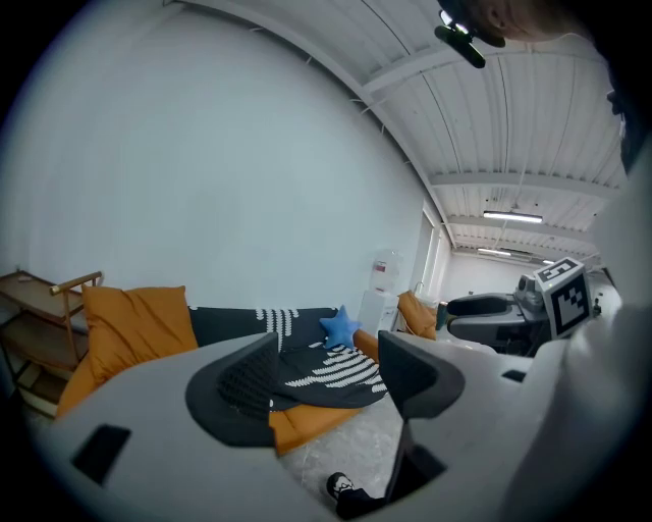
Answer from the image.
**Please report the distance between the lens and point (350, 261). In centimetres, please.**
roughly 143.1 cm

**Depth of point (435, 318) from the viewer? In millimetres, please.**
roughly 1587 mm

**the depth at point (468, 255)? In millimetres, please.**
roughly 4569 mm

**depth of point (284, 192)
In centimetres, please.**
roughly 93.9 cm

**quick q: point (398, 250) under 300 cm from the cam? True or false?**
true

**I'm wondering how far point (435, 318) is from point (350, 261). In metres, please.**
roughly 1.313 m

